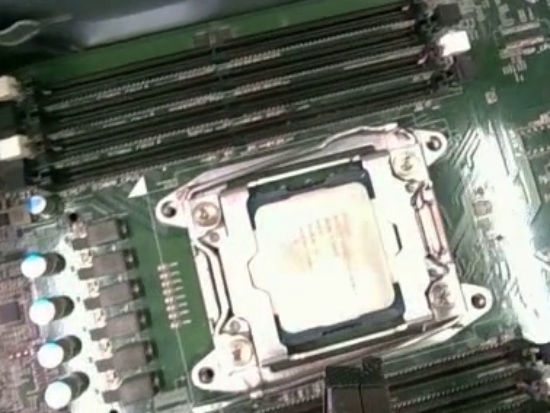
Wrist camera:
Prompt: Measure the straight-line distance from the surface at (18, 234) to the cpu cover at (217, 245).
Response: 6.7 centimeters

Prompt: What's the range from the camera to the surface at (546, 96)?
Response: 19.9 centimeters

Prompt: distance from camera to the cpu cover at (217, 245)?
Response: 19.7 centimeters

